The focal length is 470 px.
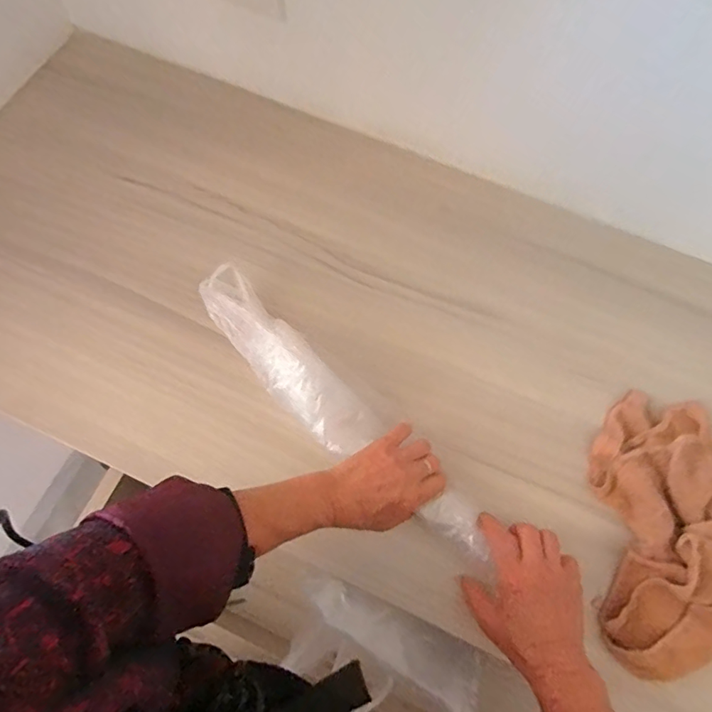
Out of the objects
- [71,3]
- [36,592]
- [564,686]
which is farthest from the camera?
[71,3]

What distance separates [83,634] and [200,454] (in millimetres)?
313

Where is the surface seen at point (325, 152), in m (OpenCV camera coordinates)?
(-0.036, -0.239, 0.553)

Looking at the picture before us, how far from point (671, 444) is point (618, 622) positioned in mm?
192

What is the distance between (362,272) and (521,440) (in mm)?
276

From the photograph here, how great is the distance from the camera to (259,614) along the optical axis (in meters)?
0.559

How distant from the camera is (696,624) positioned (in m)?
0.444

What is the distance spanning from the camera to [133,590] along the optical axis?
29.4cm

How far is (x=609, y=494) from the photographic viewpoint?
50.7 centimetres

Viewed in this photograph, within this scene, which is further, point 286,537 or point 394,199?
point 394,199

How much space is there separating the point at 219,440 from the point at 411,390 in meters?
0.242

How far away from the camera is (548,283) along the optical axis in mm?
582

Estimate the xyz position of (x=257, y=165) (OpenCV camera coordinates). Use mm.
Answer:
(-120, -232, 572)

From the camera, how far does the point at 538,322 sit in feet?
1.882

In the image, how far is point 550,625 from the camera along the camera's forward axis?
15.32 inches

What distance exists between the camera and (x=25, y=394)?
1.781 feet

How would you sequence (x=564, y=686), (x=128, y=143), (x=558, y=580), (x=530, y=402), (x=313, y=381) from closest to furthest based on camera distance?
(x=564, y=686)
(x=558, y=580)
(x=313, y=381)
(x=530, y=402)
(x=128, y=143)

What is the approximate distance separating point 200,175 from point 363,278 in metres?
0.249

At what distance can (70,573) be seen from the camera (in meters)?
0.268

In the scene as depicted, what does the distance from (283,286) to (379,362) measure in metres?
0.151

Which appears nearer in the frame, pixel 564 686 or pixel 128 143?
pixel 564 686

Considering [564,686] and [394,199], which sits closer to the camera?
[564,686]

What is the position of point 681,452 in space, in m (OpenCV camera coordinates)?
(0.347, 0.103, 0.502)
